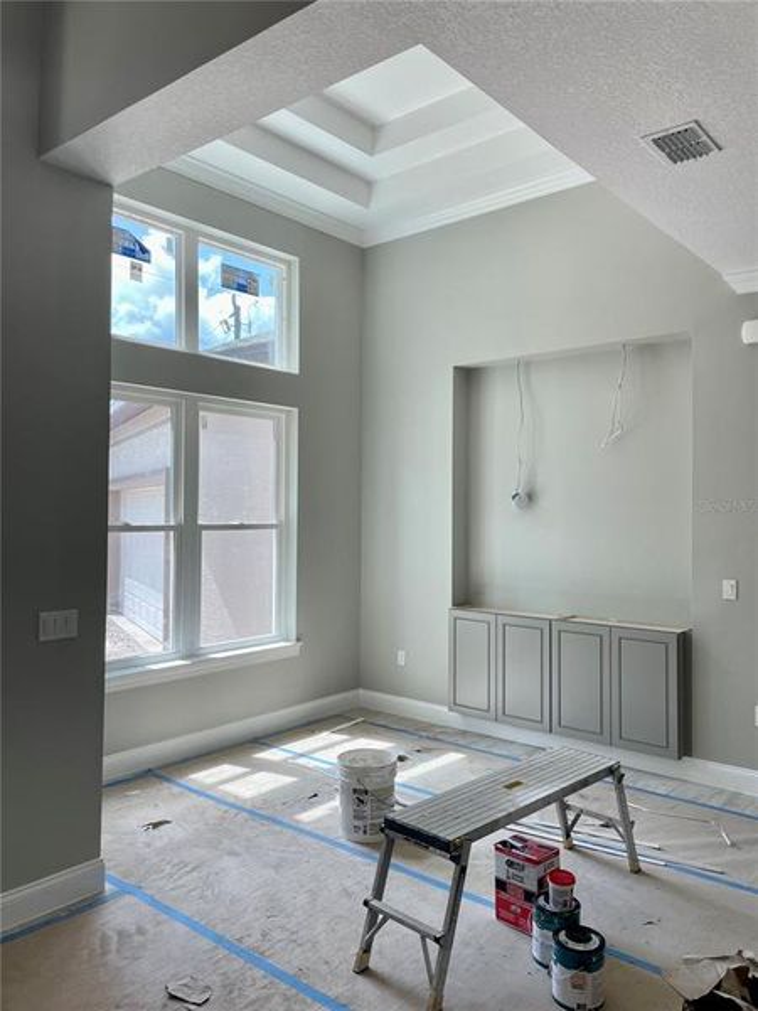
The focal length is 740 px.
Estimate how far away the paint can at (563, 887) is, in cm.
242.2
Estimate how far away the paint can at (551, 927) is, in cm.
242.5
